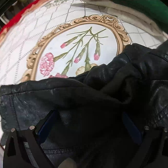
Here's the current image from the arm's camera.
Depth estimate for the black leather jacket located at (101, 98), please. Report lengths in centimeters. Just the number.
9.1
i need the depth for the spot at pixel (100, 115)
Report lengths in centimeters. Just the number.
9.2
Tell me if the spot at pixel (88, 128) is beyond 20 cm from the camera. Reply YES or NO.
NO
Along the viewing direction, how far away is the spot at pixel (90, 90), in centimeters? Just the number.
9.1
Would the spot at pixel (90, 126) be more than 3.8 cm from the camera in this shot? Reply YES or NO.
YES
